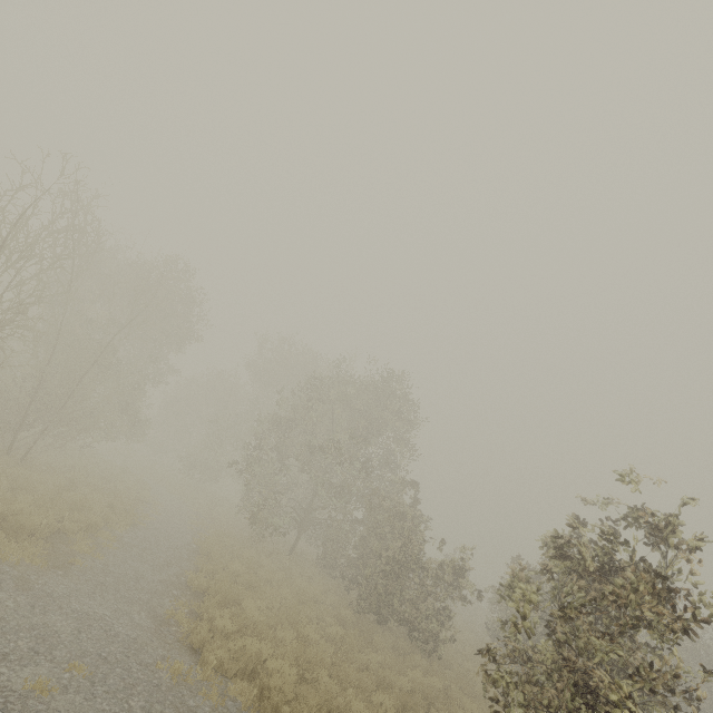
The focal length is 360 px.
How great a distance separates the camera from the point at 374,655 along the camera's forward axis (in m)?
10.8

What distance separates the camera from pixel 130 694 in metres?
5.50

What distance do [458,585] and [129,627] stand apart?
37.9ft

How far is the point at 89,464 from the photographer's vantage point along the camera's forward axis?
20.6 meters

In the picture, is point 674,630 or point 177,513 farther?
point 177,513

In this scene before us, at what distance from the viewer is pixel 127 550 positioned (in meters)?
11.7

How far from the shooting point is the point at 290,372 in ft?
108

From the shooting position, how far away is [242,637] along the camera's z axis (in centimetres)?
873

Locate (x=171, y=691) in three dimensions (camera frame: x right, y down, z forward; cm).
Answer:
(-310, 559, 595)

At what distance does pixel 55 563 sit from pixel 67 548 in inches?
48.8

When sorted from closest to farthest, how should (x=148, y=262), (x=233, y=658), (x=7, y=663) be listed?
(x=7, y=663) < (x=233, y=658) < (x=148, y=262)

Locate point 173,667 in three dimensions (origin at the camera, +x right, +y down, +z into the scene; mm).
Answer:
(-3327, 5653, 6473)

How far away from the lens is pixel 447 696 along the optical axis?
10.8 metres

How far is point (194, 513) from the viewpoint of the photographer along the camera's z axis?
22859 millimetres

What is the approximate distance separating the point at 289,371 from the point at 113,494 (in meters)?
17.2

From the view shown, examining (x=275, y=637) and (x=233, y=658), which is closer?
(x=233, y=658)

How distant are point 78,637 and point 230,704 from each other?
290 centimetres

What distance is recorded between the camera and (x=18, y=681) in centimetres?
485

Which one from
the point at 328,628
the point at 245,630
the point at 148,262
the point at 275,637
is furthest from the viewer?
the point at 148,262

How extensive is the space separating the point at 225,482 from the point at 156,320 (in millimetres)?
24847

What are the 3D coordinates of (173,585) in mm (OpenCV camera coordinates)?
(-5470, 6833, 10641)

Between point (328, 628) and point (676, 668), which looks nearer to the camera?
point (676, 668)

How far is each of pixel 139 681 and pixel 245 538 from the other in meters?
14.0
